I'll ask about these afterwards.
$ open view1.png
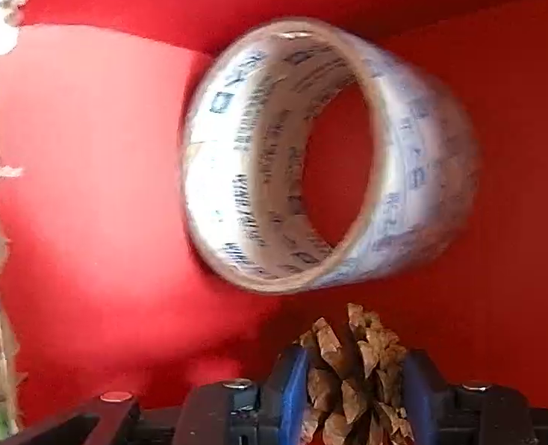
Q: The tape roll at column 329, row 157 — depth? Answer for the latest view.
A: Roughly 22.5 centimeters.
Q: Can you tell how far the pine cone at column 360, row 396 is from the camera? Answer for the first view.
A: Estimated at 13.7 centimeters.
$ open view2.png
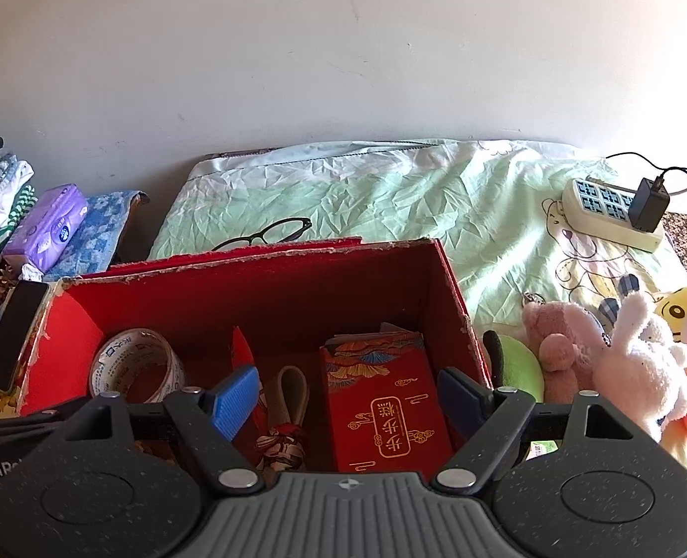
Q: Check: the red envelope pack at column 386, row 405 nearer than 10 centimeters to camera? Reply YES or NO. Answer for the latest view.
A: NO.
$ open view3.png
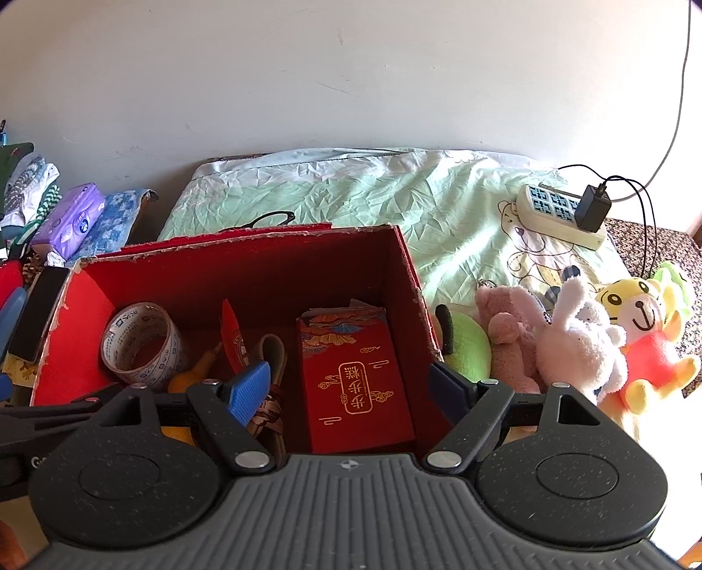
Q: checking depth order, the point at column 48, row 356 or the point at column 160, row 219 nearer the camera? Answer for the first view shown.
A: The point at column 48, row 356, I think.
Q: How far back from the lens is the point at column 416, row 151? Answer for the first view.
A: Close to 15.4 centimeters.
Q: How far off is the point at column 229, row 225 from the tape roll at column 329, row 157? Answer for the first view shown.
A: Somewhere around 5.0 centimeters.
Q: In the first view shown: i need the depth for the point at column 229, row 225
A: Depth: 20.8 centimeters.
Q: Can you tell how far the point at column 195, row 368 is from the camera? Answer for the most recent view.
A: Around 27.7 centimeters.
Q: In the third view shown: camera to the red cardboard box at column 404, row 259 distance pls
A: It's roughly 23.4 centimeters from the lens.
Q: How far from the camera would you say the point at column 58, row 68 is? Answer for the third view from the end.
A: Its depth is about 18.3 centimeters.
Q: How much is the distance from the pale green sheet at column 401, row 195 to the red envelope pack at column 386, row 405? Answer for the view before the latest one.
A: Around 31.0 centimeters.
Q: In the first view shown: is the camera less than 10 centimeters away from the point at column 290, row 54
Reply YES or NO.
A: NO.
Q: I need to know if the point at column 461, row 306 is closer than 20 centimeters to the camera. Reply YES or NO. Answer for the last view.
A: NO.
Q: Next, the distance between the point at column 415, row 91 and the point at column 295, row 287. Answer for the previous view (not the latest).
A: Estimated: 42.7 centimeters.
